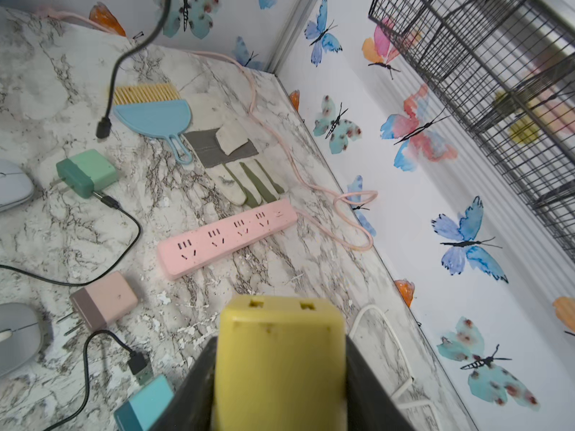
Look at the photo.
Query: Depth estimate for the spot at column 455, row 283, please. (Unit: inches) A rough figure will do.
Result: The depth is 19 inches.
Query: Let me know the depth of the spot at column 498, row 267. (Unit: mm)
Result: Its depth is about 434 millimeters.
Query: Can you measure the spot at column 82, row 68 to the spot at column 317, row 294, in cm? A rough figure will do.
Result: Around 51 centimeters, point to point.
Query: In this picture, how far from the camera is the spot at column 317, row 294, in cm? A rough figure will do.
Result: The camera is 40 centimeters from the spot at column 317, row 294.
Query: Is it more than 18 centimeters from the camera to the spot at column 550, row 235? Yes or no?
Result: Yes.
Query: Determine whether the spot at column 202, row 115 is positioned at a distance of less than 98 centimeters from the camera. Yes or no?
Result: Yes.
